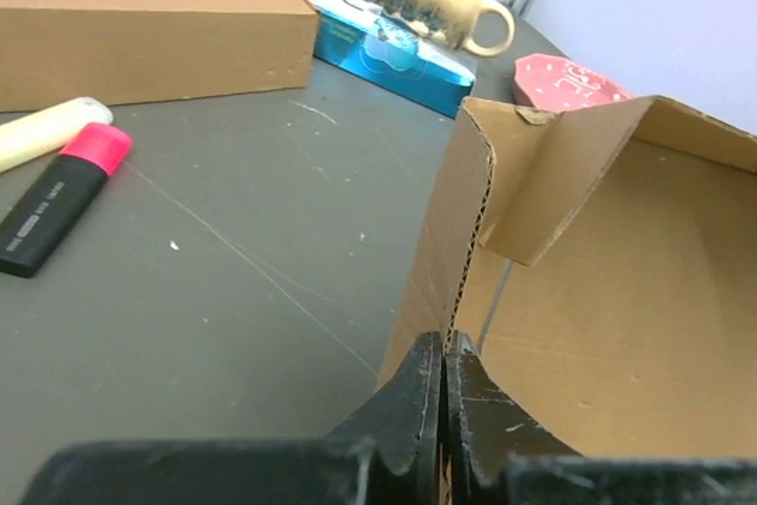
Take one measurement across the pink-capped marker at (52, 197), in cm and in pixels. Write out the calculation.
Real span: about 2.8 cm
Opposite edges: (34, 183), (78, 218)
Apparent span = sqrt((78 - 34)^2 + (218 - 183)^2) = 56 px
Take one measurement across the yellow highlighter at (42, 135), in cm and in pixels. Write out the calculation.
Real span: about 2.3 cm
Opposite edges: (33, 113), (49, 151)
Apparent span = sqrt((49 - 33)^2 + (151 - 113)^2) = 41 px
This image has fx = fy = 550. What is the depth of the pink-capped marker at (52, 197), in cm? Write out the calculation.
Depth = focal length * real span / apparent span = 550 * 2.8 / 56 = 27.5 cm
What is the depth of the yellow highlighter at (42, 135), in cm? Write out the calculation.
Depth = focal length * real span / apparent span = 550 * 2.3 / 41 = 30.9 cm
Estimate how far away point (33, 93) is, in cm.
31.6
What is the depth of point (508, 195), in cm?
18.1
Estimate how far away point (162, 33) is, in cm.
34.0
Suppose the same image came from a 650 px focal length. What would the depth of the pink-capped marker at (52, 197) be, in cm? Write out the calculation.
Depth = focal length * real span / apparent span = 650 * 2.8 / 56 = 32.5 cm
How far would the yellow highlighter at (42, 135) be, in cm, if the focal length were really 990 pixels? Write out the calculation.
Depth = focal length * real span / apparent span = 990 * 2.3 / 41 = 55.5 cm
